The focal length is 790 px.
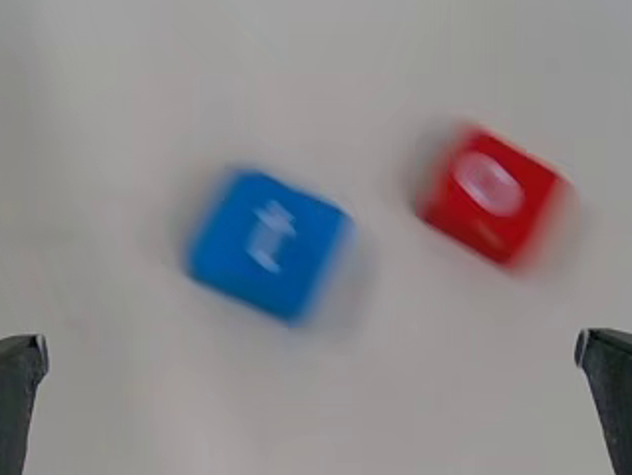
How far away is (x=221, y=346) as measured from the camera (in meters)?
0.19

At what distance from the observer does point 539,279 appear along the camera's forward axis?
211mm

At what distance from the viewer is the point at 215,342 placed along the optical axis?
0.612ft

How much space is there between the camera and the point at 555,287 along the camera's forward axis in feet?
0.69

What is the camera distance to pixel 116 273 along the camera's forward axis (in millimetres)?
191

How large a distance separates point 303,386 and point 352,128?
0.08 meters

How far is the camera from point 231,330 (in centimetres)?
18.9

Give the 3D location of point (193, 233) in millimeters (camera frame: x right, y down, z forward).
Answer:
(-31, -1, 200)

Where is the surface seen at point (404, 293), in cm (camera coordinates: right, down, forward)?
(2.2, 1.4, 20.2)

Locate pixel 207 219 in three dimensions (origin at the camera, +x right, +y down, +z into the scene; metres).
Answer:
(-0.027, -0.004, 0.193)

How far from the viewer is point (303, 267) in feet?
0.62

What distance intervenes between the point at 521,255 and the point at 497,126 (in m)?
0.05

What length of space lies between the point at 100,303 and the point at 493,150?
0.367ft

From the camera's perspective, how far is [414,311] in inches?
7.88

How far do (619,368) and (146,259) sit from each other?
0.13 metres

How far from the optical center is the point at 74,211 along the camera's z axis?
19.7cm
